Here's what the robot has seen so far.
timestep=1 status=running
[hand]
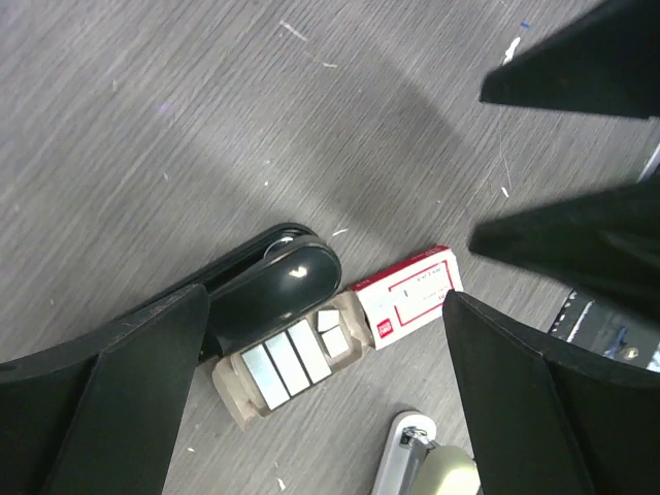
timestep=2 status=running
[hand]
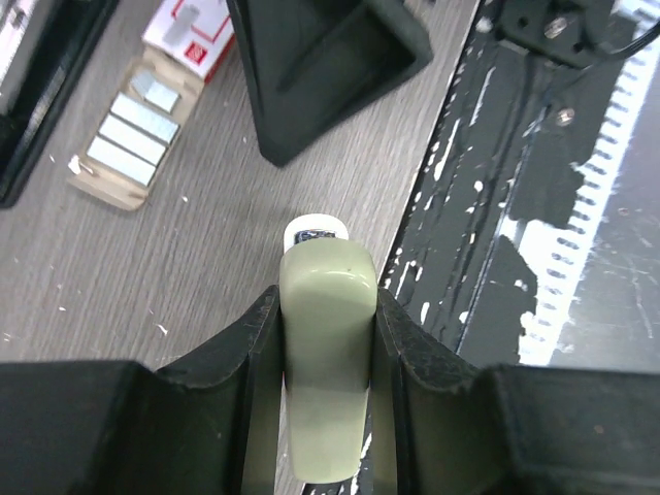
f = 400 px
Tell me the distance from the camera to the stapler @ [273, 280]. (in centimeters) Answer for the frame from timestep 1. Maybe 16.2 cm.
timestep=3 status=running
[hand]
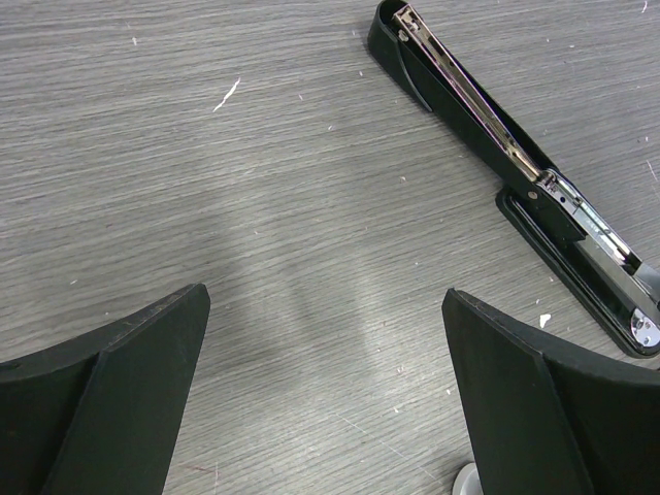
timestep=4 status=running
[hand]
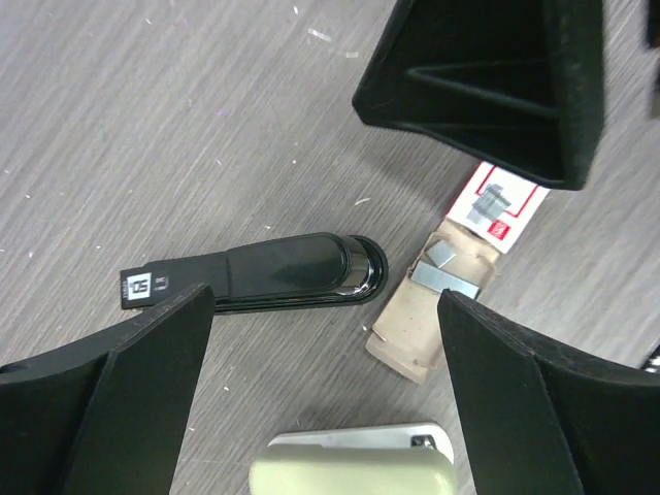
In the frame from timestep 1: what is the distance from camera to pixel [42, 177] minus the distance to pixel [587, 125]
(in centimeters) -11.3 cm.
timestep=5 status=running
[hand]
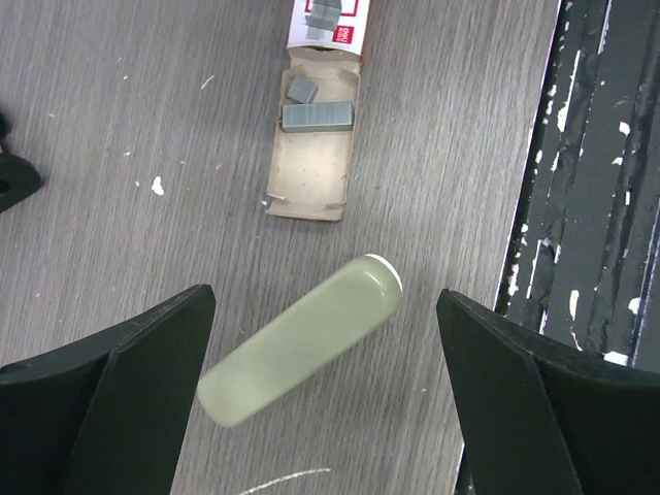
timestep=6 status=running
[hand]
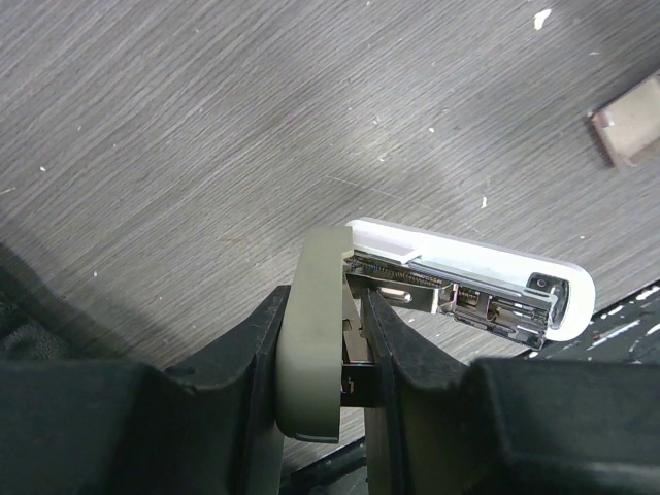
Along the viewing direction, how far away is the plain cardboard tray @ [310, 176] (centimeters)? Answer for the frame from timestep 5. Looks like 21.4 cm.
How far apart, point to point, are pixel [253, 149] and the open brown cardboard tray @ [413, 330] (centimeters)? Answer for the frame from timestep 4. About 15.1 cm.
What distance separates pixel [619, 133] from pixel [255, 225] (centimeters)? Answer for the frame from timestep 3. 28.0 cm
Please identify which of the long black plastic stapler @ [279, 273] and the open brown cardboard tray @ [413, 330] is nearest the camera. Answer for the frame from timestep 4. The long black plastic stapler is the nearer one.
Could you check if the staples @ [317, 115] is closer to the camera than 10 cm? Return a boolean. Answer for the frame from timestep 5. False
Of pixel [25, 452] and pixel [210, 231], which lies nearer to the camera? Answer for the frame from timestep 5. The nearer one is pixel [25, 452].
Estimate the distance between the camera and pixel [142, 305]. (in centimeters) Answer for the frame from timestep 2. That's 23.8 cm.
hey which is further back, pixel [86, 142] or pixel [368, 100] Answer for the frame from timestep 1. Pixel [368, 100], it's more distant.
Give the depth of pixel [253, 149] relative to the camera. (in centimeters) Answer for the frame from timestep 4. The depth is 26.3 cm.
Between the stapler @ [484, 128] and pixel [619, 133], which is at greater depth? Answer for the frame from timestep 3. Pixel [619, 133] is further.
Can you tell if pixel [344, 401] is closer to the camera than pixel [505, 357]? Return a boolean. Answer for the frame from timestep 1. False
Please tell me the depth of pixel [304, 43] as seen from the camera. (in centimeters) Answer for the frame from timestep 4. Estimated at 26.3 cm.
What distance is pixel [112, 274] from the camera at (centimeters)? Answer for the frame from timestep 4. It's about 27.2 cm away.
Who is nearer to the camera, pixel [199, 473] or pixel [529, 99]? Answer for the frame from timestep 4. The closer one is pixel [529, 99].
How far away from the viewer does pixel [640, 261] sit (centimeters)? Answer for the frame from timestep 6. 27.0 cm or so.
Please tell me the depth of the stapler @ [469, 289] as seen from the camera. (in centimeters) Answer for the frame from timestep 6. 14.4 cm or so.
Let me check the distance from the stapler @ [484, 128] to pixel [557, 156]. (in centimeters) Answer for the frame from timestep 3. 8.1 cm or so.
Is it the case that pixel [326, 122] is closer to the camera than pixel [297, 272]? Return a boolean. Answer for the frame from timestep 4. False
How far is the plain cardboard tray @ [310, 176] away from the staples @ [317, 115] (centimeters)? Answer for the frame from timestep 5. Around 3.1 cm.
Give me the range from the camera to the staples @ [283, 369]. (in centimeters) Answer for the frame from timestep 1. Somewhere near 22.2 cm.
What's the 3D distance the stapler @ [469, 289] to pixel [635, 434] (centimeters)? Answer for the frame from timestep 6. roughly 11.5 cm
